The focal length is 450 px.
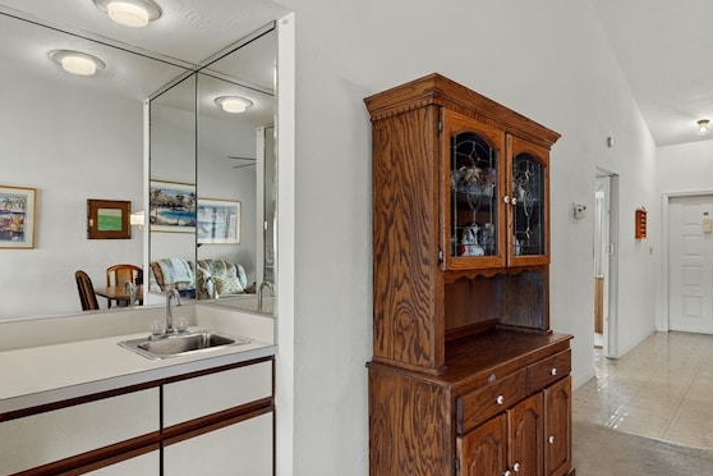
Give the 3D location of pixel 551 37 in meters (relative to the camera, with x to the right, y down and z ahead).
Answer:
(1.52, -1.56, 3.56)

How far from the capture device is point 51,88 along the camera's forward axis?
1.71 metres

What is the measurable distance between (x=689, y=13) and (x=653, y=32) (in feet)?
1.08

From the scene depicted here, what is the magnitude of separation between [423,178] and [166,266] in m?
1.24

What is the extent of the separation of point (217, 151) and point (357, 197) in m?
0.75

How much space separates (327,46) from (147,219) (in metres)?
1.08

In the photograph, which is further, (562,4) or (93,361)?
(562,4)

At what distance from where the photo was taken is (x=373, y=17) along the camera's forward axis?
200cm

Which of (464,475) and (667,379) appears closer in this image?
(464,475)

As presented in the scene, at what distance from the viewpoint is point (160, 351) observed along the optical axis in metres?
1.79

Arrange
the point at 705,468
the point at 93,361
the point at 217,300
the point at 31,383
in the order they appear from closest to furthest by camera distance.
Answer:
the point at 31,383
the point at 93,361
the point at 217,300
the point at 705,468

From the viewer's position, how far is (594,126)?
4.37 metres

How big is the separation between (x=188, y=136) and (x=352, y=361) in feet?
4.30

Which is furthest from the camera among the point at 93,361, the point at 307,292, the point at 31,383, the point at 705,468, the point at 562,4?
the point at 562,4

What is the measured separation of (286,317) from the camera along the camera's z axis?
1703 mm

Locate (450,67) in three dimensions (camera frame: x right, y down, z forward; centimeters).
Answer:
(51, -92, 246)

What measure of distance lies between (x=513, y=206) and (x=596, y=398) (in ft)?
8.42

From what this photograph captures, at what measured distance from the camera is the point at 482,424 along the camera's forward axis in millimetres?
1742

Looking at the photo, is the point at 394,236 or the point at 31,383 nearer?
the point at 31,383

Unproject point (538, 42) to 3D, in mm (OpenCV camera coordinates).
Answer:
(1344, -1437, 3371)

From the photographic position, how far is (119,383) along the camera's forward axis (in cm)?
129

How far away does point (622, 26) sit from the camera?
4502 mm

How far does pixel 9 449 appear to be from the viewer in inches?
43.4
